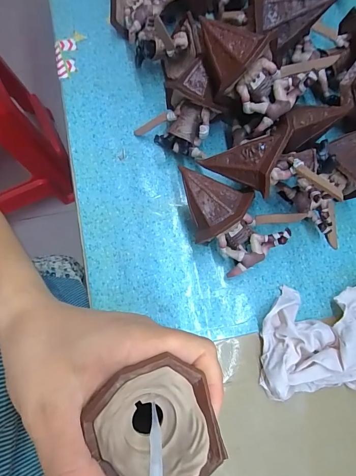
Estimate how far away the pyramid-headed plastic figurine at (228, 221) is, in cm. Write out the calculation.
Edge pixels: (179, 166), (263, 260)
Actual size ~ 11.3 cm
Size in the image = sqrt((263 - 179)**2 + (260 - 166)**2) = 126 px
Focal length ~ 320 px
Distance = focal length * actual size / size in the image = 320 * 11.3 / 126 = 28.7 cm
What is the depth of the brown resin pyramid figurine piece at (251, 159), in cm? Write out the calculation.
Edge pixels: (288, 123), (255, 190)
Actual size ~ 5.9 cm
Size in the image = sqrt((288 - 255)**2 + (190 - 123)**2) = 75 px
Distance = focal length * actual size / size in the image = 320 * 5.9 / 75 = 25.2 cm
